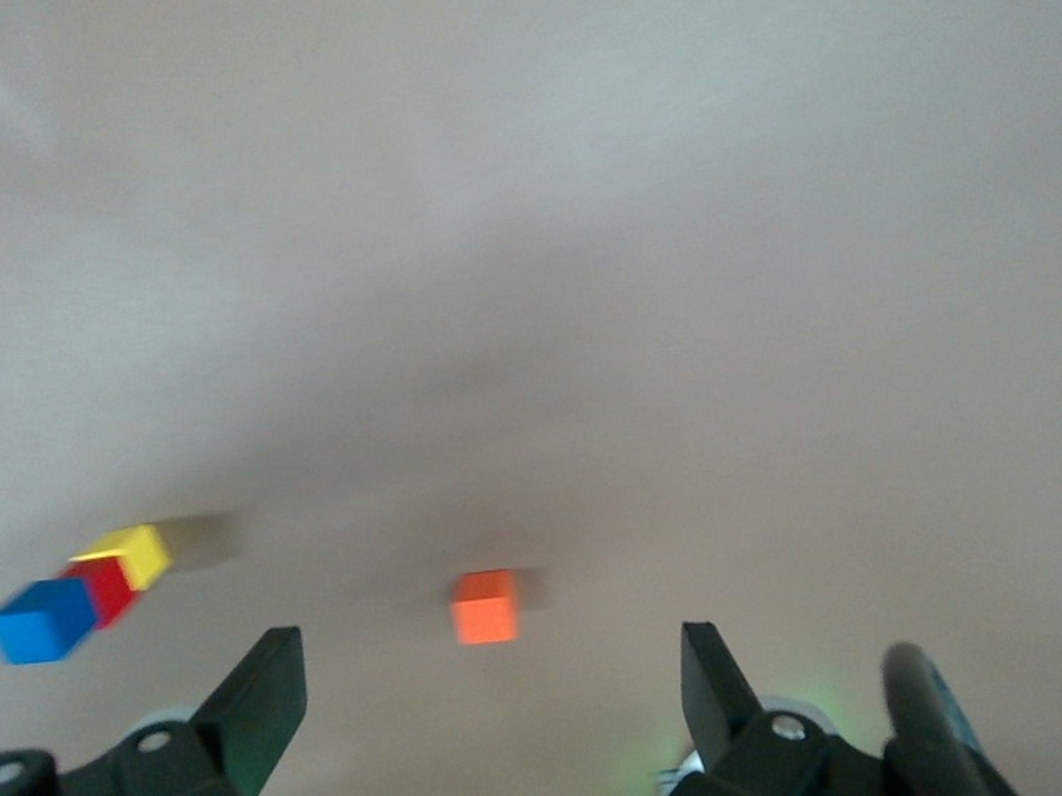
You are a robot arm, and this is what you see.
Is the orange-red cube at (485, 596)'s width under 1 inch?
No.
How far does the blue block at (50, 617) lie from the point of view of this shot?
About 20.6 inches.
